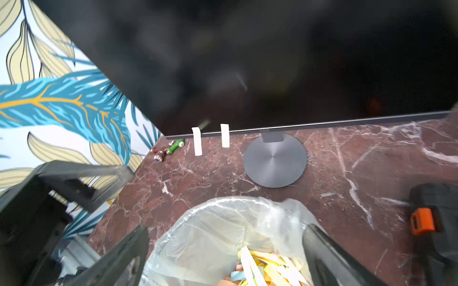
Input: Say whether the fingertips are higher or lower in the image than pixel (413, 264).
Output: higher
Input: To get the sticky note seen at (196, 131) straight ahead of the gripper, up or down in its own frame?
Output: down
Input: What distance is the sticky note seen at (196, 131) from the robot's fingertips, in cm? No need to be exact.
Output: about 36 centimeters
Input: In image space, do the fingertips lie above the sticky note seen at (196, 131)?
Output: no
